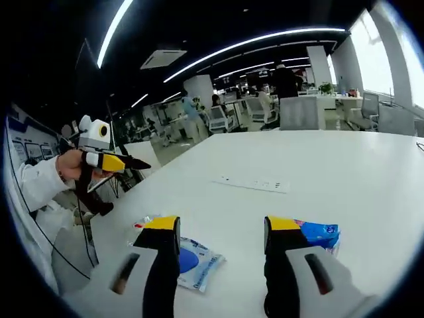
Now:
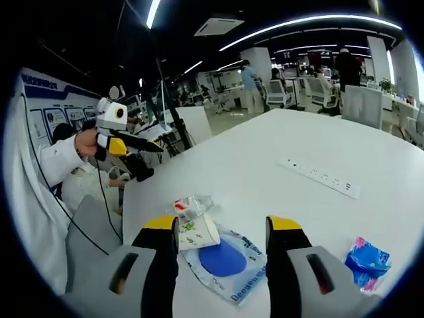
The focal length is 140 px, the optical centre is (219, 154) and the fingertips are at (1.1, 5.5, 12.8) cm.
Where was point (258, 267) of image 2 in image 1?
[208, 260]
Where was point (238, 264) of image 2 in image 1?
[192, 261]
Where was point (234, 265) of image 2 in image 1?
[189, 262]
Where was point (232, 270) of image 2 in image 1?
[189, 266]
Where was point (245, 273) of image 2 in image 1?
[199, 266]
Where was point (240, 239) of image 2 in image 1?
[188, 242]
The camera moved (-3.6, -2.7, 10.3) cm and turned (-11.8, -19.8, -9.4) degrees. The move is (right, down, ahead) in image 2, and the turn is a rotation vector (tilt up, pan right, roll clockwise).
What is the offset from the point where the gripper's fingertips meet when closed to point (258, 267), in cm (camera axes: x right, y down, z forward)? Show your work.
Same point in image 1: (208, 260)
Lens distortion: too large to triangulate
Depth by eye ≈ 18.4 cm
Right of the camera ≈ 7.1 cm
Down from the camera ≈ 20.6 cm
Offset = (right, down, depth) - fingertips = (7.1, 20.6, 18.4) - (1.1, 5.5, 12.8) = (6.0, 15.1, 5.6) cm
Would the fingertips close on that exact spot? no
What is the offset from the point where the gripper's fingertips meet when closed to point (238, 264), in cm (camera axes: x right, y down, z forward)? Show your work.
Same point in image 1: (192, 261)
Lens distortion: too large to triangulate
Depth by eye ≈ 19.9 cm
Right of the camera ≈ 3.6 cm
Down from the camera ≈ 20.6 cm
Offset = (right, down, depth) - fingertips = (3.6, 20.6, 19.9) - (1.1, 5.5, 12.8) = (2.5, 15.1, 7.1) cm
Would the fingertips close on that exact spot? no
